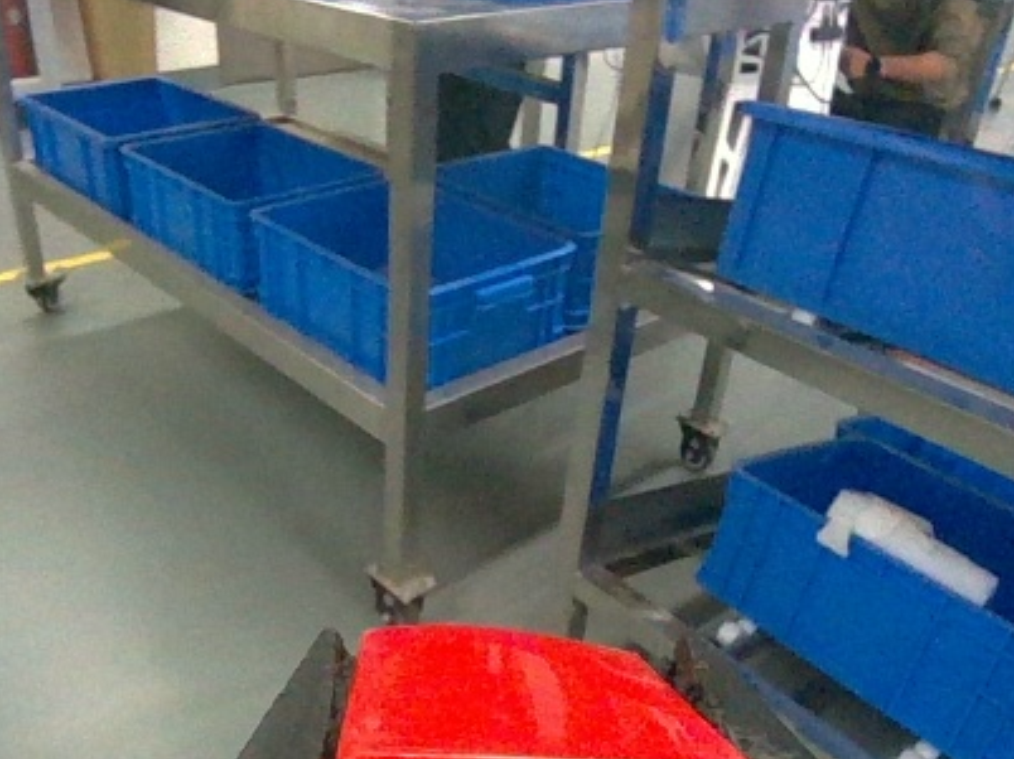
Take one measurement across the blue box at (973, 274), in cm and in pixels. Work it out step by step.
Actual size ≈ 17.6 cm
Endpoints: (952, 366), (1001, 157)
Size in the image = √((1001 − 952)² + (366 − 157)²) = 215 px
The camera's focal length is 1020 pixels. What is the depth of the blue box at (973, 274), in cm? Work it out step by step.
Depth = focal length × actual size ÷ size in the image = 1020 × 17.6 ÷ 215 = 83.5 cm
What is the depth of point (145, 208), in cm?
191.7
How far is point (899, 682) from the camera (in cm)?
108.6
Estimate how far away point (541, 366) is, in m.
1.526
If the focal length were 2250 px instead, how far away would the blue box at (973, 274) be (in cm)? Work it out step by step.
Depth = focal length × actual size ÷ size in the image = 2250 × 17.6 ÷ 215 = 184.2 cm
